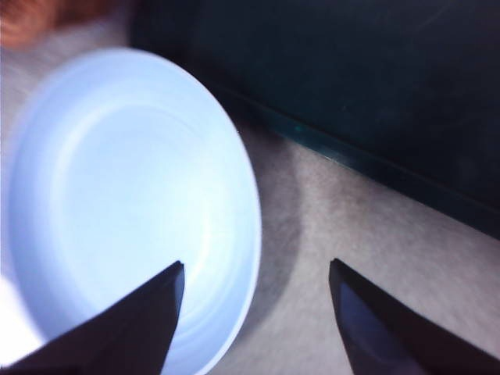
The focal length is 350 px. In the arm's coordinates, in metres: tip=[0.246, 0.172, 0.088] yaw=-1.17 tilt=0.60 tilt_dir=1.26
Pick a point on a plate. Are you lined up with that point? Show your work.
Plate: pixel (118, 196)
Going straight down, the gripper lands at: (315, 246)
Error right in the image ≈ -0.134 m
Error up in the image ≈ 0.022 m
Image right, in the arm's axes = (cos(yaw), sin(yaw)) = (cos(-1.17), sin(-1.17)) = (0.390, -0.921)
Image up, in the arm's axes = (-sin(yaw), cos(yaw)) = (0.921, 0.390)
Move = error right × image right + error up × image up = -0.134 × (0.390, -0.921) + 0.022 × (0.921, 0.390) = (-0.032, 0.132) m
New position = tip + move = (0.246, 0.172) + (-0.032, 0.132) = (0.214, 0.304) m
Distance to move = √((-0.032)² + 0.132²) = 0.136 m
Lined up (within 0.02 m)? 0.136 ≥ 0.02, so no
